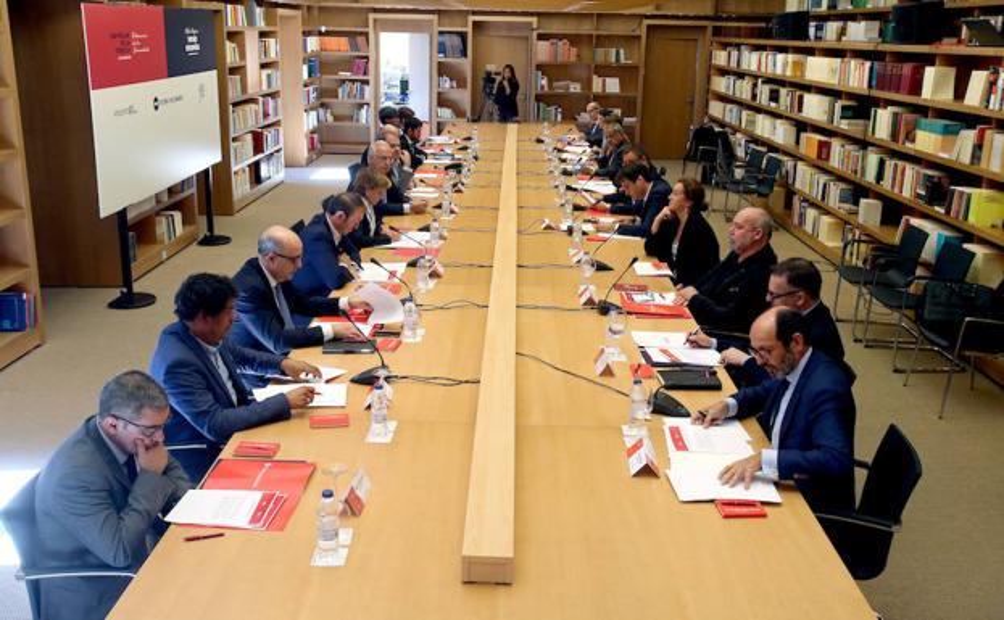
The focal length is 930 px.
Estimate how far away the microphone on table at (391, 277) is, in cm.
508.2
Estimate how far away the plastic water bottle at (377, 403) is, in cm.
309.6
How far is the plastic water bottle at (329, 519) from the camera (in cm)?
237.7
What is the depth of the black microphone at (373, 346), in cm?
356.2
